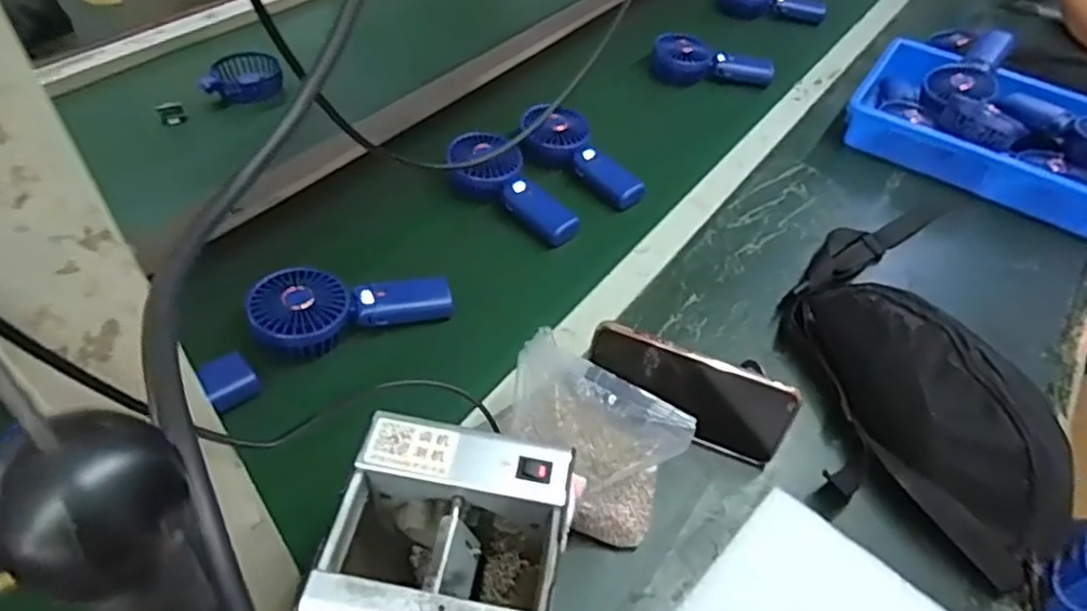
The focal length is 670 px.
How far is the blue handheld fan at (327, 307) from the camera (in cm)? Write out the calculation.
Endpoints: (249, 329), (446, 279)
Actual span ≈ 19.3 cm
Span in the image = √((446 − 249)² + (329 − 279)²) = 203 px
Distance from the camera = focal length × actual span / span in the image = 670 × 19.3 / 203 = 63.7 cm
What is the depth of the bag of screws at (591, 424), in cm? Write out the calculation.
Endpoints: (524, 344), (689, 447)
Actual span ≈ 14.9 cm
Span in the image = √((689 − 524)² + (447 − 344)²) = 195 px
Distance from the camera = focal length × actual span / span in the image = 670 × 14.9 / 195 = 51.2 cm
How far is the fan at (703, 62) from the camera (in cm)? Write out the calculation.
Endpoints: (650, 52), (771, 83)
Actual span ≈ 18.7 cm
Span in the image = √((771 − 650)² + (83 − 52)²) = 125 px
Distance from the camera = focal length × actual span / span in the image = 670 × 18.7 / 125 = 100.2 cm
